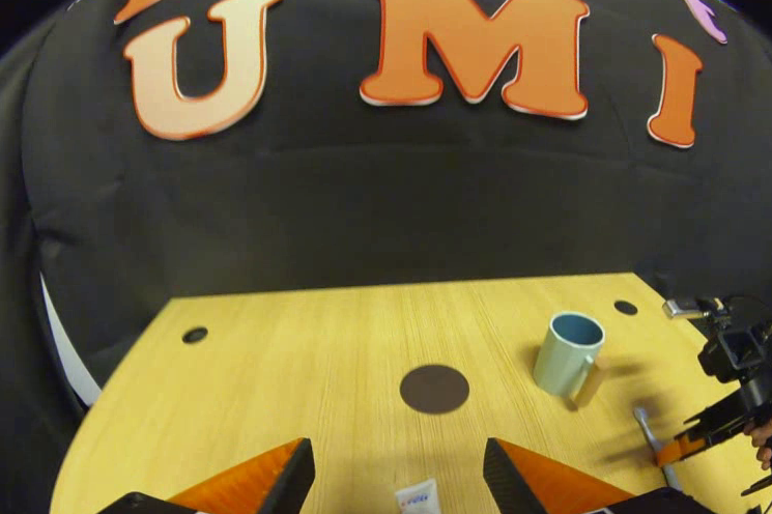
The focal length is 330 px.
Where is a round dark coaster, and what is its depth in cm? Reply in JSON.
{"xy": [434, 389], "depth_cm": 42.1}
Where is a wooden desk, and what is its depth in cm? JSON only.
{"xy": [292, 376], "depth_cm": 44.3}
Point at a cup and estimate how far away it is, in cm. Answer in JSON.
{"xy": [568, 354], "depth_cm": 35.8}
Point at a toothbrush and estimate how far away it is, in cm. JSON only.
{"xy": [655, 445], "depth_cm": 27.8}
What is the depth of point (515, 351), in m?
0.477
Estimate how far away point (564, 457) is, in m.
0.307
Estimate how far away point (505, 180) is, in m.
0.488
